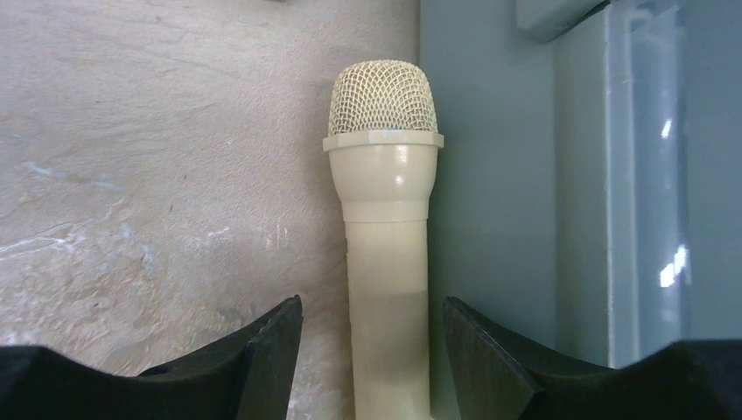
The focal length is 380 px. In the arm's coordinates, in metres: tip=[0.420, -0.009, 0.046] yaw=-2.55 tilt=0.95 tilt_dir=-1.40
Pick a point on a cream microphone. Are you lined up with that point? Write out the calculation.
Cream microphone: pixel (385, 219)
Going straight down, the gripper lands at: (362, 305)
Gap right in the picture ~ 0.005 m
Gap up in the picture ~ 0.034 m
Picture right, in the arm's axes = (cos(yaw), sin(yaw)) = (cos(-2.55), sin(-2.55)) = (-0.830, -0.558)
Picture up, in the arm's axes = (-sin(yaw), cos(yaw)) = (0.558, -0.830)
Move = gap right * picture right + gap up * picture up = 0.005 * (-0.830, -0.558) + 0.034 * (0.558, -0.830) = (0.015, -0.031) m
New position = tip + move = (0.420, -0.009) + (0.015, -0.031) = (0.435, -0.040) m
Length of the move = sqrt(0.015**2 + (-0.031)**2) = 0.034 m
Lined up (within 0.02 m)? 0.034 >= 0.02, so no
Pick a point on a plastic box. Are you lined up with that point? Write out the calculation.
Plastic box: pixel (490, 174)
Going straight down, the gripper lands at: (362, 305)
Gap right in the picture ~ 0.033 m
Gap up in the picture ~ 0.050 m
Picture right, in the arm's axes = (cos(yaw), sin(yaw)) = (cos(-2.55), sin(-2.55)) = (-0.830, -0.558)
Picture up, in the arm's axes = (-sin(yaw), cos(yaw)) = (0.558, -0.830)
Move = gap right * picture right + gap up * picture up = 0.033 * (-0.830, -0.558) + 0.050 * (0.558, -0.830) = (0.001, -0.060) m
New position = tip + move = (0.420, -0.009) + (0.001, -0.060) = (0.421, -0.069) m
Length of the move = sqrt(0.001**2 + (-0.060)**2) = 0.060 m
Lined up (within 0.02 m)? 0.060 >= 0.02, so no
